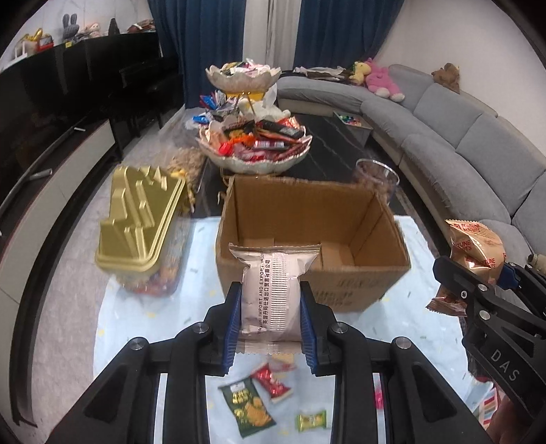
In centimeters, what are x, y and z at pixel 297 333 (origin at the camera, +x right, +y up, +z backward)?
(1.2, -5.2, -9.1)

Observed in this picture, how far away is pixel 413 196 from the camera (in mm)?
1215

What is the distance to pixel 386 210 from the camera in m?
0.293

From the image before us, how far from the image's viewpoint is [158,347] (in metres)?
0.062

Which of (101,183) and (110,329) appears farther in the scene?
(101,183)

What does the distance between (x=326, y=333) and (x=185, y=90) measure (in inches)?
107.66

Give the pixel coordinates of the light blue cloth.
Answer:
(394, 331)

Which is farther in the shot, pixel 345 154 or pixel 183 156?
pixel 345 154

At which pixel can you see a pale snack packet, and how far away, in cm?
(272, 293), 9.8 cm

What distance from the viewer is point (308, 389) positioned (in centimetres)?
24.1

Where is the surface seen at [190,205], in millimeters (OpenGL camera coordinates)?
(-186, 39, -461)

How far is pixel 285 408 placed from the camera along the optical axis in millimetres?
219

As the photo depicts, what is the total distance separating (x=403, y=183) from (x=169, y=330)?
5.140 ft

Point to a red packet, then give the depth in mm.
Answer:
[272, 380], 237 mm

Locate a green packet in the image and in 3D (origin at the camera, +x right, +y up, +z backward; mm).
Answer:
(246, 408), at (-35, -254, -210)

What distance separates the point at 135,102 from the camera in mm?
1353

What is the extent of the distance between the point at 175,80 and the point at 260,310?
2.523m

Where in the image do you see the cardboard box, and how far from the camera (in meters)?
(307,219), 0.369 meters

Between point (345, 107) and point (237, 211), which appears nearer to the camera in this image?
point (237, 211)

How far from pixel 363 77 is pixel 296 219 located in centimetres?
244.6

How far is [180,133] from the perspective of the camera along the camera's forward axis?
0.493 m

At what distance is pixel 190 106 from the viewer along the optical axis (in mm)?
2193

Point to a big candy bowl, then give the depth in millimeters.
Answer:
[255,146], 462 millimeters
